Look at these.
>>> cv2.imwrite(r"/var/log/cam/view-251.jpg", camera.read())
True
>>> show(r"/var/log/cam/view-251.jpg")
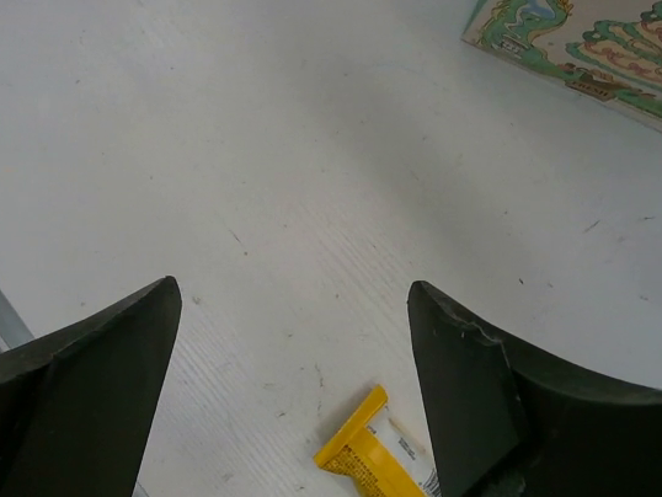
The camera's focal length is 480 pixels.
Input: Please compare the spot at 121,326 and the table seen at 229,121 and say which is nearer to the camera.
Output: spot at 121,326
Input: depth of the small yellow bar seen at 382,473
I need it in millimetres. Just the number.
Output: 312
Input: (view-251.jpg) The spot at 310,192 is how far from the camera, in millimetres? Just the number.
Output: 355
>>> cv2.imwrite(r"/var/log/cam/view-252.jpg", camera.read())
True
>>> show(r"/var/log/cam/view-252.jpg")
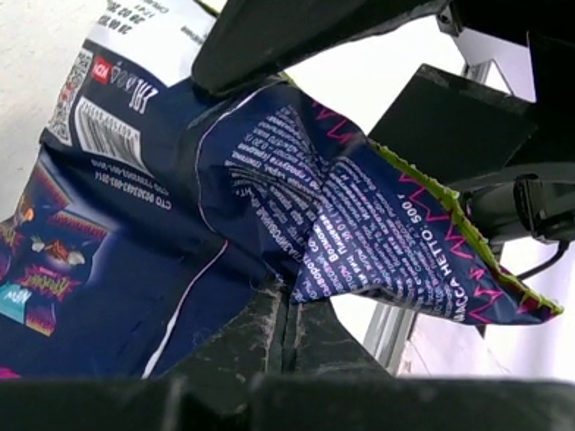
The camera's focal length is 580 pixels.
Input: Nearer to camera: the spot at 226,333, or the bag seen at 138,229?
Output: spot at 226,333
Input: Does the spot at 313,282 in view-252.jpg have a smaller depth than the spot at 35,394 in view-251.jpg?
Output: No
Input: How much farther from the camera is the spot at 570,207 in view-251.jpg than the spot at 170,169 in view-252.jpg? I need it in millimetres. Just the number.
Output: 213
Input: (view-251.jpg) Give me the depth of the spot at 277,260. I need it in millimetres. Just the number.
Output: 348
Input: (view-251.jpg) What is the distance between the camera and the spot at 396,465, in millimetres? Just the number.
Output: 315
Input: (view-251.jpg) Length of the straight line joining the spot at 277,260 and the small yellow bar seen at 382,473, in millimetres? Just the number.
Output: 158
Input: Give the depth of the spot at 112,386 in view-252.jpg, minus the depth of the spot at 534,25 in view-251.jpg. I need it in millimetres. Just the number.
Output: -285
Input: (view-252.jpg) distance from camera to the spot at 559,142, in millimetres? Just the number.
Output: 199
